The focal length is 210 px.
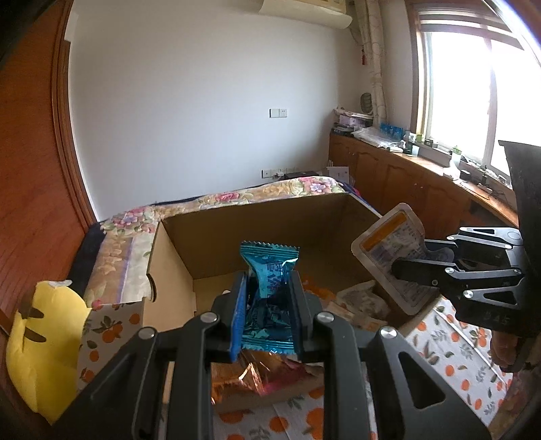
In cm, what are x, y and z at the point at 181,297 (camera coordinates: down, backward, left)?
(9.5, -24.4, 11.5)

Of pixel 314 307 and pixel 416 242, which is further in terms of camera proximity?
pixel 416 242

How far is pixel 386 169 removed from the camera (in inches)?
55.53

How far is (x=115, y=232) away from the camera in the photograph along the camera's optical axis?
789 mm

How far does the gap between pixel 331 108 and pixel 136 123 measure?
1865 millimetres

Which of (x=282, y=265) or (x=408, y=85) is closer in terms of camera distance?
(x=282, y=265)

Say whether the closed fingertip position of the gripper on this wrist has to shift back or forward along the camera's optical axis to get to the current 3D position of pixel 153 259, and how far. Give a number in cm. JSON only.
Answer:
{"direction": "forward", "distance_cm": 6.8}

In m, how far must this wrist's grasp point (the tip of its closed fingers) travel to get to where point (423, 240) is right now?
0.130

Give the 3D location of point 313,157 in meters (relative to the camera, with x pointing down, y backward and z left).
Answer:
(-0.708, -2.085, -0.468)

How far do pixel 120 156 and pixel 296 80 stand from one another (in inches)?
68.17

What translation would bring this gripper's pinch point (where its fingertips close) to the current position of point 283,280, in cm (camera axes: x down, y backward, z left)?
(-0.3, 1.4, -0.8)

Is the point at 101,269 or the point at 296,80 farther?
the point at 296,80

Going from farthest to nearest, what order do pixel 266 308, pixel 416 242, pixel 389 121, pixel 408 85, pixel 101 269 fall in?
pixel 389 121 > pixel 408 85 > pixel 101 269 > pixel 416 242 > pixel 266 308

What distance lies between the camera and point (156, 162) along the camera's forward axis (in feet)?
5.176

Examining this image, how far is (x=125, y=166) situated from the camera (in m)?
1.475

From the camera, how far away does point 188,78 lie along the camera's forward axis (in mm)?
1295

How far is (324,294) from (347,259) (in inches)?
3.89

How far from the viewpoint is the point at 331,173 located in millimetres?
1926

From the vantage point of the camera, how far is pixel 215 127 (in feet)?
5.286

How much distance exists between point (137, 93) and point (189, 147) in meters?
0.708

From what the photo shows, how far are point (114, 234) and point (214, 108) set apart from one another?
1.299 metres

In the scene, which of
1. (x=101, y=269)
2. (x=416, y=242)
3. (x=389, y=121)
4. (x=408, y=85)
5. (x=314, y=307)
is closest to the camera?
(x=314, y=307)

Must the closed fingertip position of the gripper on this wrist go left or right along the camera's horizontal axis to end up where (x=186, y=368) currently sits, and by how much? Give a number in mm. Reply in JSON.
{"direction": "left", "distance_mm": 25}

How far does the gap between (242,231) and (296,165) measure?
6.226 ft

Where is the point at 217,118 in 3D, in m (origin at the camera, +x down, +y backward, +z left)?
(-0.906, -1.579, 0.441)

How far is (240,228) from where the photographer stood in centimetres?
30.5

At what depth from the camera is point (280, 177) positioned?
2.070 metres
